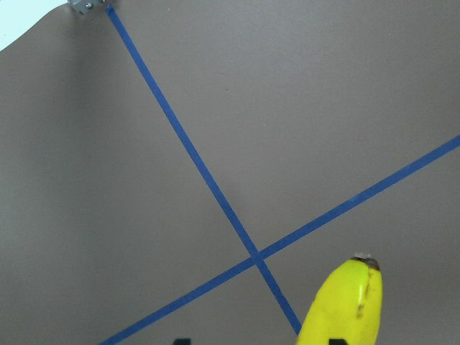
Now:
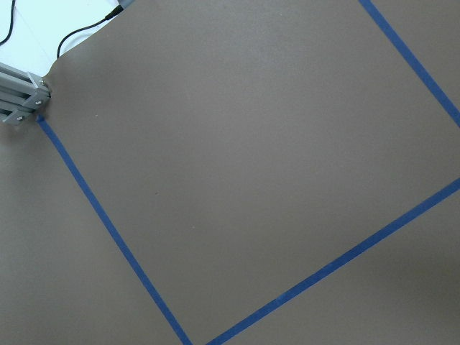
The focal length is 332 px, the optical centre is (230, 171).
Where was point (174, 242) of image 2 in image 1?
[240, 140]
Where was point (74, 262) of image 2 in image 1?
[130, 157]
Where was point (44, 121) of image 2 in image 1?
[114, 12]
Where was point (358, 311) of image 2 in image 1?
[431, 217]
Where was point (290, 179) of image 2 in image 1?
[369, 81]
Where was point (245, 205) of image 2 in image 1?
[319, 105]
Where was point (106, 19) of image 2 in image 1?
out of view
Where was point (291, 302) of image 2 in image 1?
[361, 206]
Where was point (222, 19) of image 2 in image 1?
out of view
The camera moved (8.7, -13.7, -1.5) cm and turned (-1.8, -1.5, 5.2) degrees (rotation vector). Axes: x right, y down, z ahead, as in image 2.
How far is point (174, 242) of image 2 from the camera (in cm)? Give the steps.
Match in image 1: (240, 140)
Lens distortion: small
Corrected for the turn = (240, 140) rotated by (1.8, 1.5, -5.2) degrees = (245, 128)
Disparity in y = 128 − 242 = -114 px
Pixels from centre = 128 − 171 = -43 px
Depth = (focal length × move down − pixels from centre × move ahead) ÷ disparity = (332 × (-13.7) − (-43) × (-1.5)) ÷ (-114) = (-4548.4 − 64.5) ÷ (-114) = -4612.9 ÷ (-114) = 40.5 cm
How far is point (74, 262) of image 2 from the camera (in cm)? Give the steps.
Match in image 1: (130, 157)
Lens distortion: small
Corrected for the turn = (130, 157) rotated by (1.8, 1.5, -5.2) degrees = (138, 155)
Disparity in y = 155 − 262 = -107 px
Pixels from centre = 155 − 171 = -16 px
Depth = (focal length × move down − pixels from centre × move ahead) ÷ disparity = (332 × (-13.7) − (-16) × (-1.5)) ÷ (-107) = (-4548.4 − 24) ÷ (-107) = -4572.4 ÷ (-107) = 42.7 cm
